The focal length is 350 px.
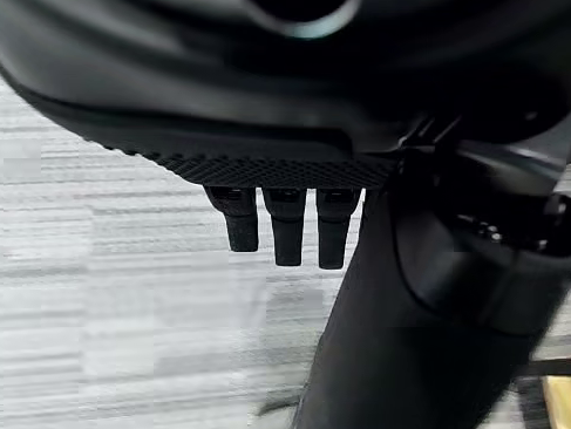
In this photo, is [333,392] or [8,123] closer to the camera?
[333,392]

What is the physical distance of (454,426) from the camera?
5.6 centimetres

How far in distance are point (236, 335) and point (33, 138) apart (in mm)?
459

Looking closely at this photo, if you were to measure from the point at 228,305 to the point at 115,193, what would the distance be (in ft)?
0.84

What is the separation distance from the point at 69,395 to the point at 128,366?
0.278ft

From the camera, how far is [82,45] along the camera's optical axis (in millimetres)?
53

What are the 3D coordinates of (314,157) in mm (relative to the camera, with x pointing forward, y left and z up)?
(66, -6, 10)

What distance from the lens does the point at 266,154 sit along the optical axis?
0.227ft

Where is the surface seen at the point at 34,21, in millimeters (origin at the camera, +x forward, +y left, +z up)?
(51, 32, 24)

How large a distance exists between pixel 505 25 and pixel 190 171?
2.49 inches

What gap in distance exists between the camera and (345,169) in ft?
0.23

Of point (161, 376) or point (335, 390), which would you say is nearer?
point (335, 390)

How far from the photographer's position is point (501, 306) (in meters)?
0.04

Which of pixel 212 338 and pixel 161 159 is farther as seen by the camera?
pixel 212 338

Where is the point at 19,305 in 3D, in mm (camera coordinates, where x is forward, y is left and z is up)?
(554, 387, -135)

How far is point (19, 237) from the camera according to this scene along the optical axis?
1.917 ft

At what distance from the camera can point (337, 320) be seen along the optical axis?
0.220ft

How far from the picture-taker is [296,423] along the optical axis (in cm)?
8.2

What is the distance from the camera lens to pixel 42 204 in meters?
0.60

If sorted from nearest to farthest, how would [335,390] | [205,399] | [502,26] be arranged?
[502,26]
[335,390]
[205,399]

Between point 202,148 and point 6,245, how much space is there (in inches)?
25.72

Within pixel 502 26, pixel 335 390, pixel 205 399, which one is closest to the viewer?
pixel 502 26
